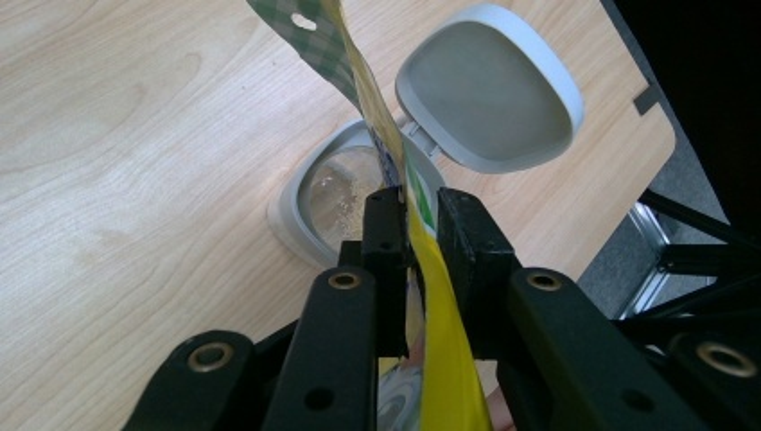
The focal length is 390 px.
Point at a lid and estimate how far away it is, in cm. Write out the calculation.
Pixel: (487, 90)
Edges: (432, 34), (554, 156)
Size in the image = sqrt((554 - 432)**2 + (156 - 34)**2) = 173 px
True size ~ 7.1 cm
Depth = focal length * true size / size in the image = 390 * 7.1 / 173 = 16.0 cm
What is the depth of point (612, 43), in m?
0.419
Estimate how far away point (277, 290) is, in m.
0.272
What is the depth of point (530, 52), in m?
0.131
